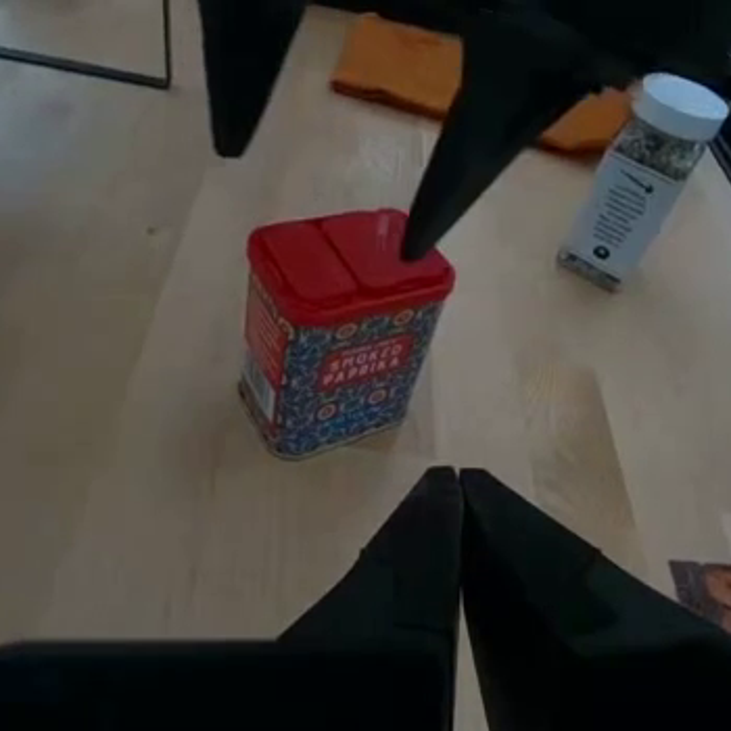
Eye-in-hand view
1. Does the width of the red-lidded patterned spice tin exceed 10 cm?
No.
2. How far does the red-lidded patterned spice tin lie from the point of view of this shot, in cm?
About 21.8 cm.
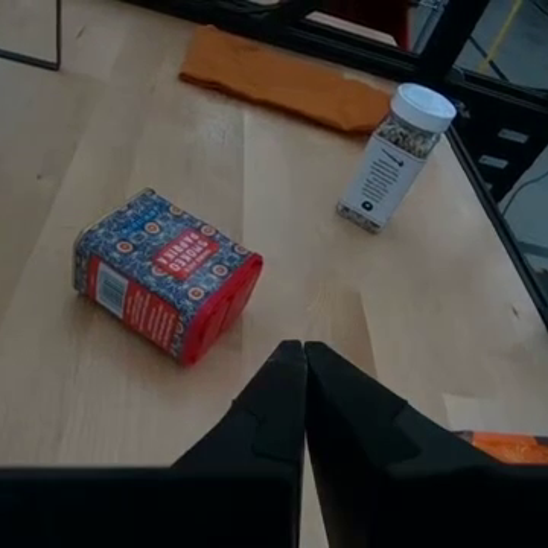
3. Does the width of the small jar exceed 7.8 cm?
No.
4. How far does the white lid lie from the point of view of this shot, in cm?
About 33.4 cm.
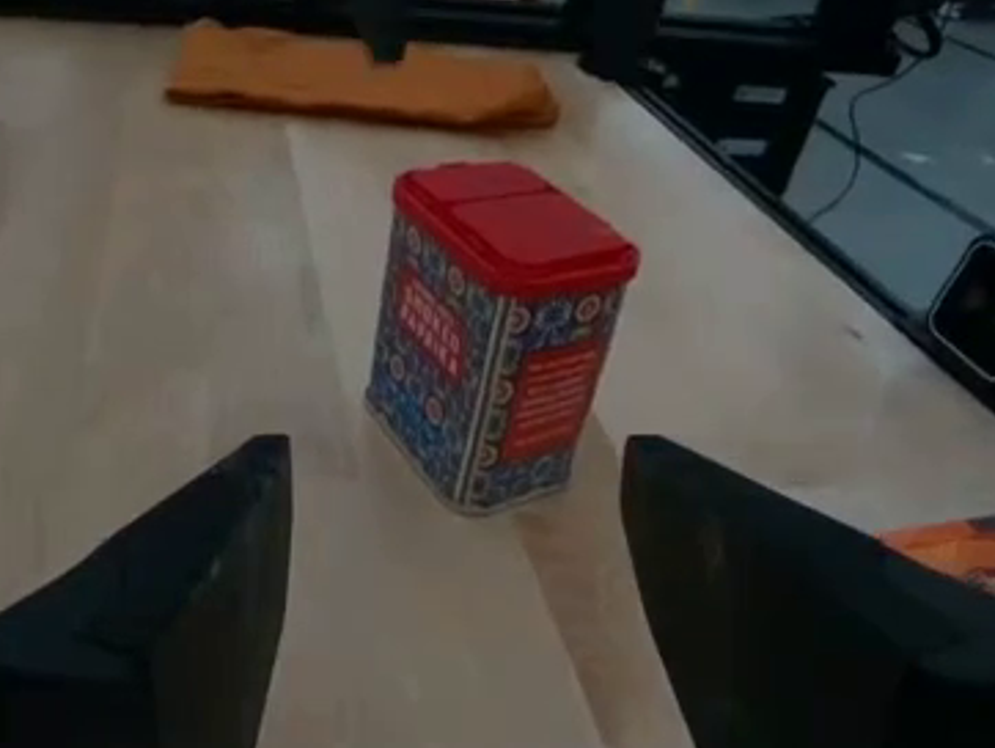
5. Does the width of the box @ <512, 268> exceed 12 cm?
No.
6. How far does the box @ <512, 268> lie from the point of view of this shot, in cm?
About 21.8 cm.
